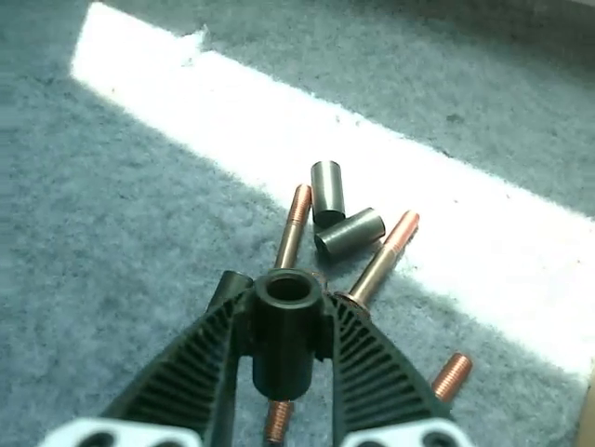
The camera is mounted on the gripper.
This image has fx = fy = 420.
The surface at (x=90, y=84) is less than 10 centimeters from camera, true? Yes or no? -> no
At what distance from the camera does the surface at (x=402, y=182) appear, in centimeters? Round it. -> Around 24 centimeters.
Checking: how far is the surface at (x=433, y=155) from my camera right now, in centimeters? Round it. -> That's 25 centimeters.
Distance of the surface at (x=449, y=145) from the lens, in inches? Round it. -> Approximately 10 inches.
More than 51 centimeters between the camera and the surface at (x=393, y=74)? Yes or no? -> no
